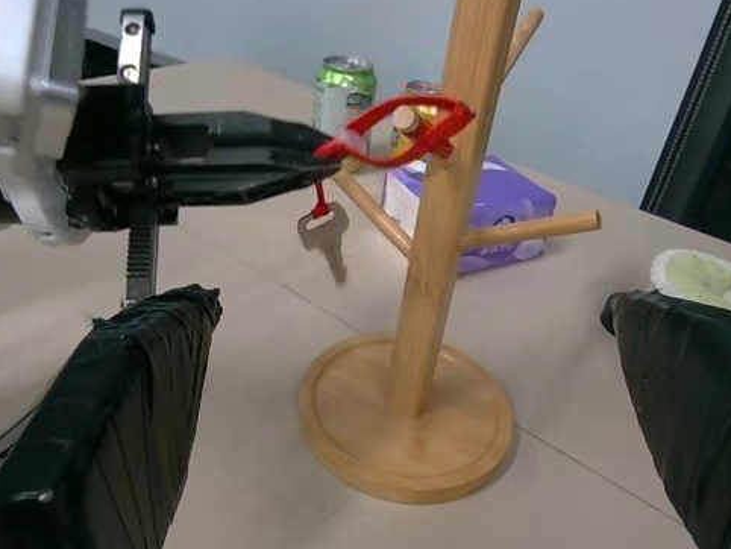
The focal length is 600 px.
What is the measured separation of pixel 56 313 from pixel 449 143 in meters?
0.284

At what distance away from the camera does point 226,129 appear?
222mm

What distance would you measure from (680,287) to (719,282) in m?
0.040

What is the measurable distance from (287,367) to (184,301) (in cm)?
28.5

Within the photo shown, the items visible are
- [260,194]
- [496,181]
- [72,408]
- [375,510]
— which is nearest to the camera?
[72,408]

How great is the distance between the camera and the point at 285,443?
1.061ft

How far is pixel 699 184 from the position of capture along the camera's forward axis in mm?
835

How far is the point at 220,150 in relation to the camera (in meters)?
0.222

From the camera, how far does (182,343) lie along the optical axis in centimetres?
8.5

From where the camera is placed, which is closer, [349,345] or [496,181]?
[349,345]

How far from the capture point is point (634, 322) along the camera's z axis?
0.322ft

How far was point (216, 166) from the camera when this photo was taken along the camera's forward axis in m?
0.223

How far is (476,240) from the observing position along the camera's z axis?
0.917 feet

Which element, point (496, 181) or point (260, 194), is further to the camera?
point (496, 181)

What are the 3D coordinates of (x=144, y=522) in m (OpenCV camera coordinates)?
(-0.027, 0.030, 0.071)

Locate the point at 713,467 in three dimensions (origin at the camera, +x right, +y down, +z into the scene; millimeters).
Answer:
(43, 24, 75)

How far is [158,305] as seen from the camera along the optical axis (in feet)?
0.291

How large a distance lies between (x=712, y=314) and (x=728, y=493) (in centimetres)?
2.4

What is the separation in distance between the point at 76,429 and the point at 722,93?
899 mm

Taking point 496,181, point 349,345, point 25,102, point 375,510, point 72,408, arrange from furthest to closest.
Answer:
point 496,181 → point 349,345 → point 375,510 → point 25,102 → point 72,408

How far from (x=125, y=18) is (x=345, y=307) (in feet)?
0.820

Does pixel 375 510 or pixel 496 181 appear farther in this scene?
pixel 496 181

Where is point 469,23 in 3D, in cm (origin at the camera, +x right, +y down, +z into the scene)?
(4.1, -9.9, 23.2)
